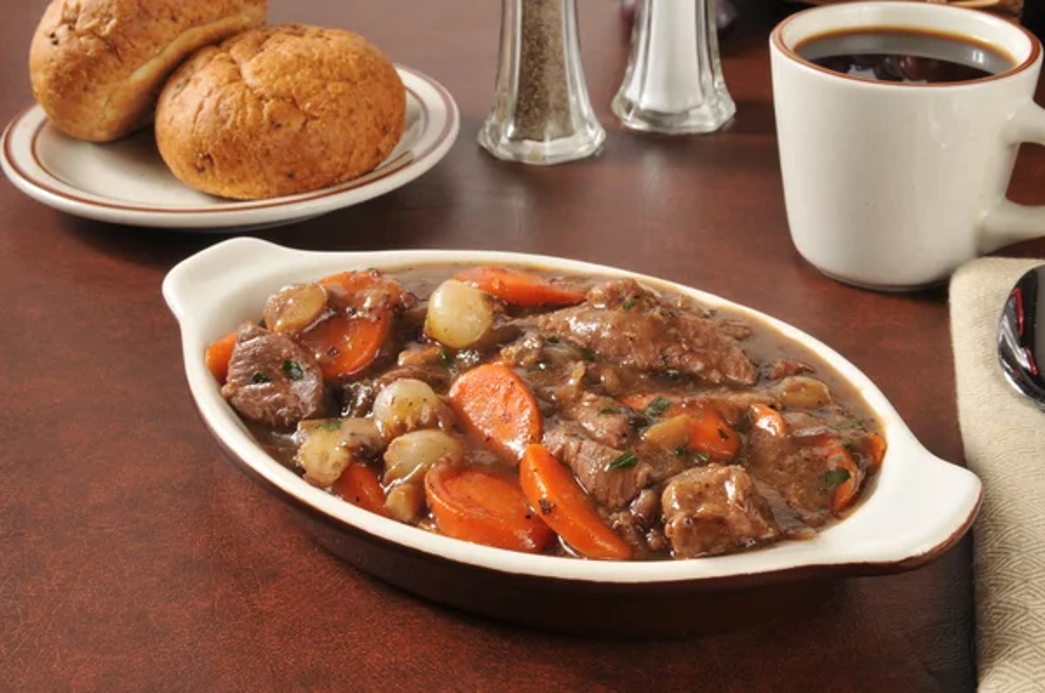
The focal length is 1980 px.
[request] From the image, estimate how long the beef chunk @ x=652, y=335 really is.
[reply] I'd say 5.8 centimetres.
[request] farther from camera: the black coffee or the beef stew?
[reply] The black coffee is the more distant one.
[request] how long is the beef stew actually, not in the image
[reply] 17.3 centimetres, roughly.
